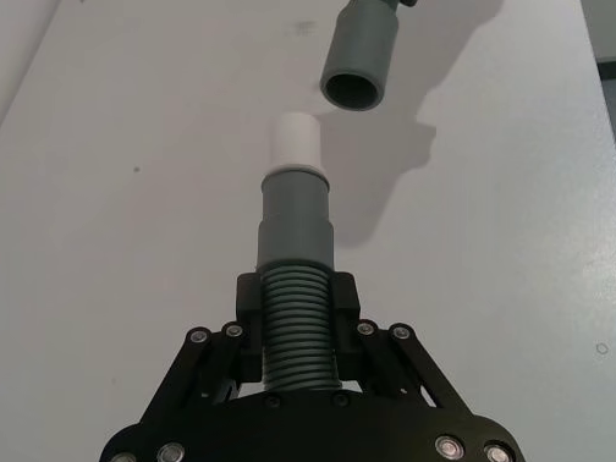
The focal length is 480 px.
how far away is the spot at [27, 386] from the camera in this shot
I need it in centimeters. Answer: approximately 25.2 cm
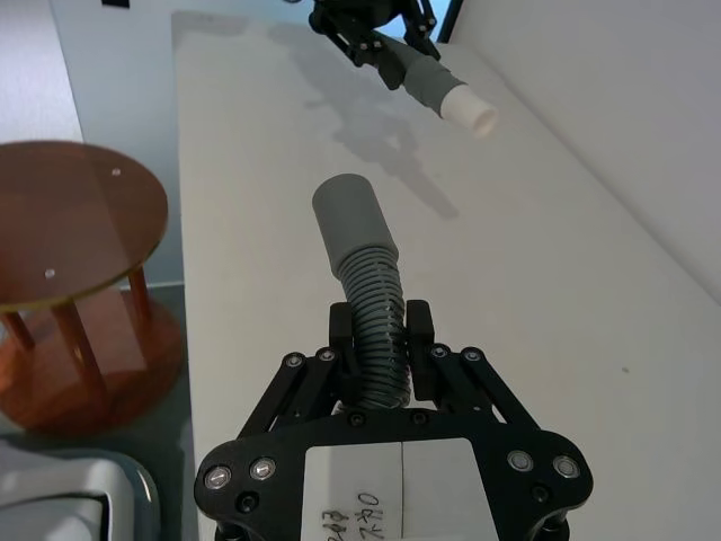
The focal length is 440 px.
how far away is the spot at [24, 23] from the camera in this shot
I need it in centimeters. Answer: approximately 174.8 cm
